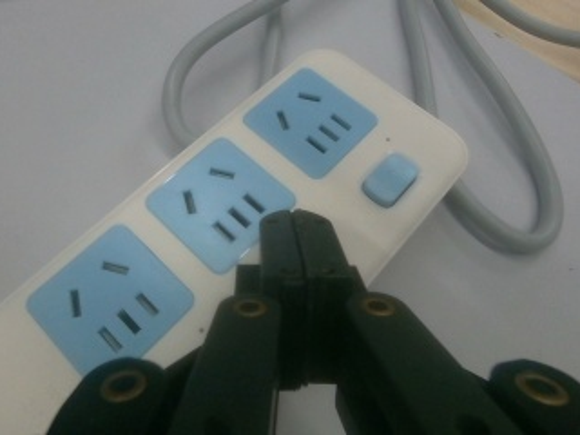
measured depth of the white power strip at pixel (173,263) - 10.9 cm.
the spot at (490,154) distance from lens - 17.1 cm.
the spot at (481,267) vs the blue switch at pixel (390,180) nearer - The blue switch at pixel (390,180).
measured depth of the spot at (240,303) - 7.2 cm.
measured depth of the spot at (136,254) - 10.9 cm.
the spot at (236,165) distance to camera - 12.3 cm.
distance from camera to the spot at (309,236) - 8.9 cm.
